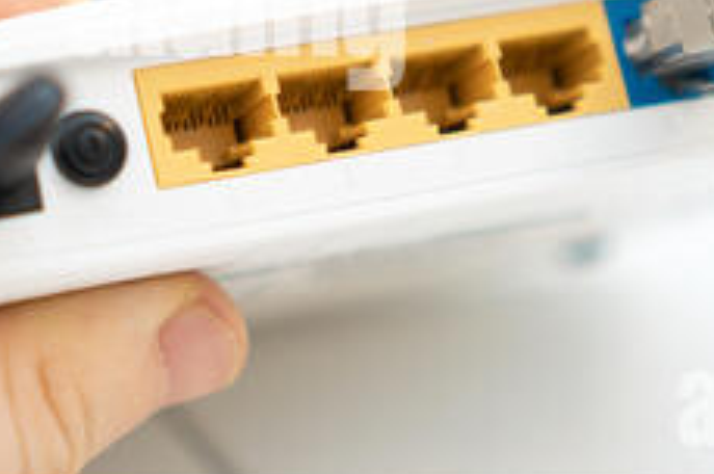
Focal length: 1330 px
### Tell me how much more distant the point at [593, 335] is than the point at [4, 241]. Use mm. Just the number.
69

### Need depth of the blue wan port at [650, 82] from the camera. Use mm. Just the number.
149

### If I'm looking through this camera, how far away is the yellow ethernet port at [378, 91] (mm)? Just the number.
146

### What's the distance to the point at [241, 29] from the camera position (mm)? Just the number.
135

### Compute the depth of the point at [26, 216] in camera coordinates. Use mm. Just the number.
135

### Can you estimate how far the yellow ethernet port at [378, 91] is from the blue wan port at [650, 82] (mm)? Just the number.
31

